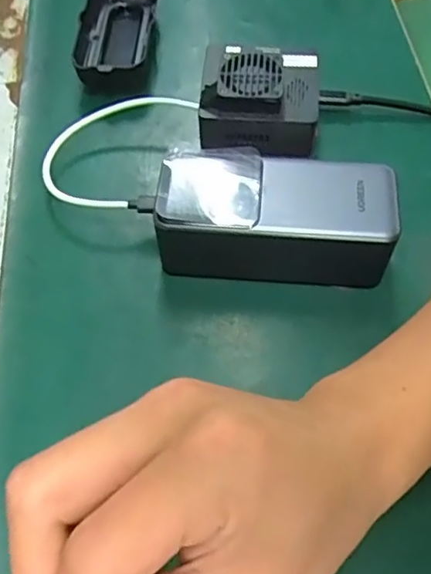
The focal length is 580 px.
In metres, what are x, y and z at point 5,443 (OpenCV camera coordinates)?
(-0.106, 0.080, 0.298)

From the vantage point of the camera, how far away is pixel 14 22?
18.03 inches

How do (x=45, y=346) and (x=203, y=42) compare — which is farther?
(x=203, y=42)

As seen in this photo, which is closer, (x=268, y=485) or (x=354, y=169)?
(x=268, y=485)

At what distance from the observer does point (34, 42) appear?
0.44 meters

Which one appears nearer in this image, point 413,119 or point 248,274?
point 248,274

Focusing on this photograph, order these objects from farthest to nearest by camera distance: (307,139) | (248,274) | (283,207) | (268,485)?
(307,139), (248,274), (283,207), (268,485)

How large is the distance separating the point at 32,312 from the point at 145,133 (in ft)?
0.51

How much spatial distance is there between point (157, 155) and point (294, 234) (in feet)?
0.45

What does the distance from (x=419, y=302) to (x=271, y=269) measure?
89 millimetres

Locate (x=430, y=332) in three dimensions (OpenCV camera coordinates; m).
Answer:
(0.092, 0.019, 0.248)

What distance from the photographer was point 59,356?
32.5 centimetres

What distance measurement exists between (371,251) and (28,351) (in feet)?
0.64

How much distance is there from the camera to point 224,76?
364 millimetres

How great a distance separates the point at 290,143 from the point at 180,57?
12.5cm

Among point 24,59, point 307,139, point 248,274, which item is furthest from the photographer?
point 24,59

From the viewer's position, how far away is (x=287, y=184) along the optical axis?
31.4cm

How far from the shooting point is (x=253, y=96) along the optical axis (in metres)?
0.36

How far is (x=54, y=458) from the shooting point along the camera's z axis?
0.16m

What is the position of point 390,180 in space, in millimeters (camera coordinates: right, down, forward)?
(96, -59, 318)

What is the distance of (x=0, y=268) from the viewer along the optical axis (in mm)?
350

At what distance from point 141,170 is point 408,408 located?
247 millimetres

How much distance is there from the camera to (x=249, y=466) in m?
0.15
